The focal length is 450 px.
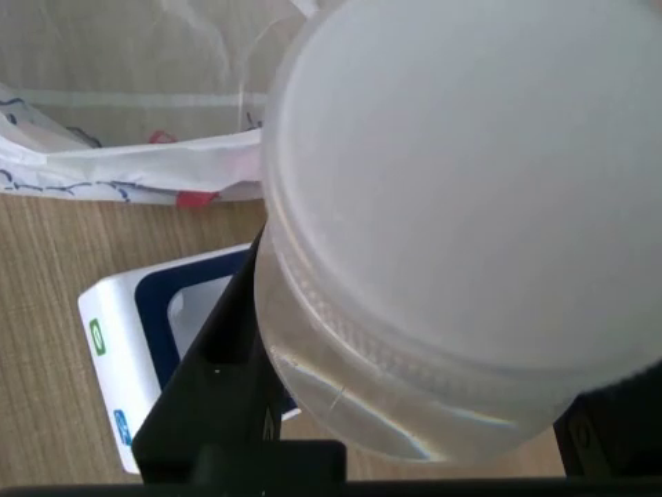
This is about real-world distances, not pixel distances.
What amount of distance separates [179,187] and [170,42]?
130 millimetres

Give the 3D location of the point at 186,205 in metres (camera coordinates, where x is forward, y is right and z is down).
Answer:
(0.275, -0.086, -0.026)

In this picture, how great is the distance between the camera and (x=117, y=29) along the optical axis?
0.965 ft

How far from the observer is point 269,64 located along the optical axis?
1.143ft

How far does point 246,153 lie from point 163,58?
0.121m

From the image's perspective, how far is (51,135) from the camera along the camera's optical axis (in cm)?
22.2

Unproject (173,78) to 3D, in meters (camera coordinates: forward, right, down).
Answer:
(0.307, -0.105, -0.115)

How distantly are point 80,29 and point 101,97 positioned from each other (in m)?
0.044

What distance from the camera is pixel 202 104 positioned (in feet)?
1.029

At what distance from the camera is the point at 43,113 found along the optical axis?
0.840 ft

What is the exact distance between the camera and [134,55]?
297mm

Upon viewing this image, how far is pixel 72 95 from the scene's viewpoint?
27.2 cm

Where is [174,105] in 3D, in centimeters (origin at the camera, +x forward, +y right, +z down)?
(30.4, -10.3, -9.5)

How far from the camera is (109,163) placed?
217mm

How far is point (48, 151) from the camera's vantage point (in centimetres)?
21.2
